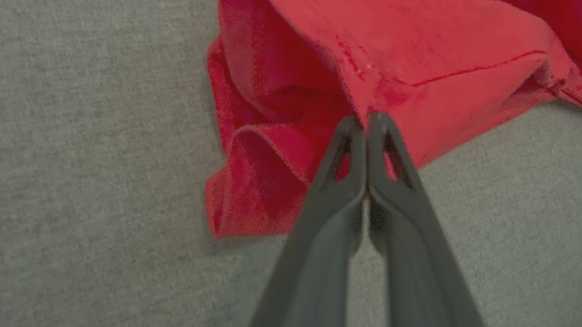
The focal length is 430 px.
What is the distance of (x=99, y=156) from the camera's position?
0.156m

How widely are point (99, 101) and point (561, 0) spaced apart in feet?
0.743

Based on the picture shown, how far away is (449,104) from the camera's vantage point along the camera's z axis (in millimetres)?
134

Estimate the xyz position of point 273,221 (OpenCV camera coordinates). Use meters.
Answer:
(-0.006, 0.020, 0.155)

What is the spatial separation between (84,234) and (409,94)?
0.113 metres

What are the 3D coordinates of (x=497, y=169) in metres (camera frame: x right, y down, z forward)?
(0.108, 0.004, 0.216)

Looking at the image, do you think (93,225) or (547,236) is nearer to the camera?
(93,225)

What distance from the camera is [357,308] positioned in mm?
177

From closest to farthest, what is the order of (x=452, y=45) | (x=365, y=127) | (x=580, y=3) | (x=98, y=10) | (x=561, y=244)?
(x=365, y=127), (x=452, y=45), (x=98, y=10), (x=580, y=3), (x=561, y=244)

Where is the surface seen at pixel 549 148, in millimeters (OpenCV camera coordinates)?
(152, -8, 235)

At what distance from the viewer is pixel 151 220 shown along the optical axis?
0.157 metres

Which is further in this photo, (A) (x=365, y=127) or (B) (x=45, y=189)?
(B) (x=45, y=189)

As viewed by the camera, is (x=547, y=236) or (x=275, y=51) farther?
(x=547, y=236)

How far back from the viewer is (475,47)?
0.147 m

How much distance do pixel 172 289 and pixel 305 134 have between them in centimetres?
7.0

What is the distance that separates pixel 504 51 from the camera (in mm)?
153

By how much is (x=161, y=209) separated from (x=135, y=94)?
4.3 cm

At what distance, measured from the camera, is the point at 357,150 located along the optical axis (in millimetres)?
94

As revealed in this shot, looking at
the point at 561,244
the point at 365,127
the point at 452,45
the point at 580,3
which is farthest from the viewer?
the point at 561,244

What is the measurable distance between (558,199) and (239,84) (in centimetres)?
19.4

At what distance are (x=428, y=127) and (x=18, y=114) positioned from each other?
0.437 feet

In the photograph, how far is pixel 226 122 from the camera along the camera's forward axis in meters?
0.167

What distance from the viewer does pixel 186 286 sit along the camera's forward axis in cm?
15.8
